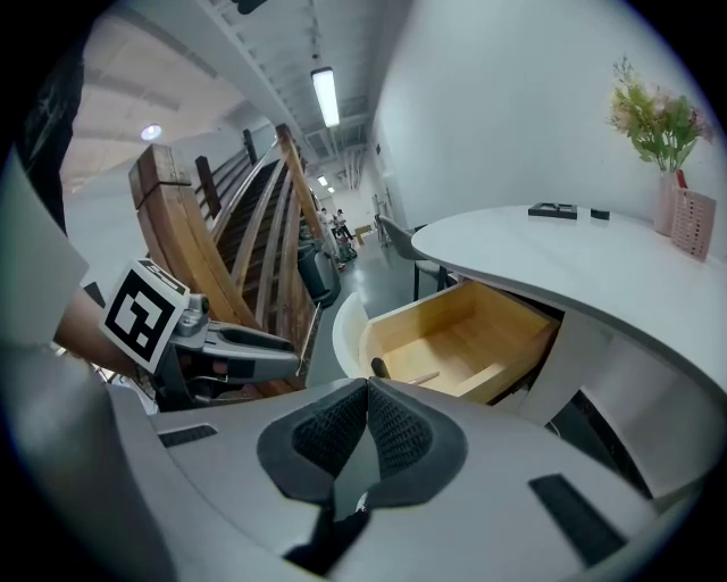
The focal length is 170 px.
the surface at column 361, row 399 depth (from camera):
4 inches.
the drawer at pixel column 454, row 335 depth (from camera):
15 inches.
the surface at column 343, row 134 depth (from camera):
103 inches.
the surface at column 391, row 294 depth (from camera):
72 inches.
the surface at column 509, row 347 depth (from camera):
12 inches.
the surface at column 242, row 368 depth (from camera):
5 inches.
